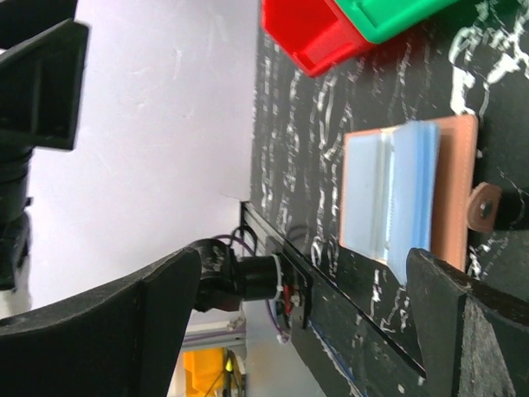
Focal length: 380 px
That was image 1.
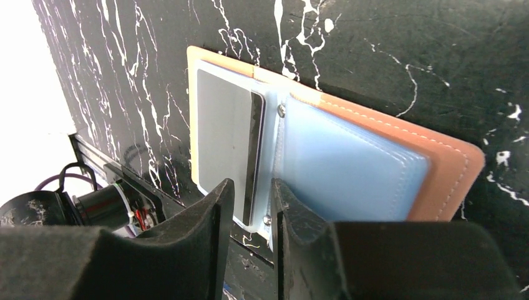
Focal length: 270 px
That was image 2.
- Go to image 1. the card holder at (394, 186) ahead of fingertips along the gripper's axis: 0.093 m
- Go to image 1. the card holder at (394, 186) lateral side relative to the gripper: right
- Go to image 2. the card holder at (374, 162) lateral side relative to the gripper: right
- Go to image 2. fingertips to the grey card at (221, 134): 0.035 m
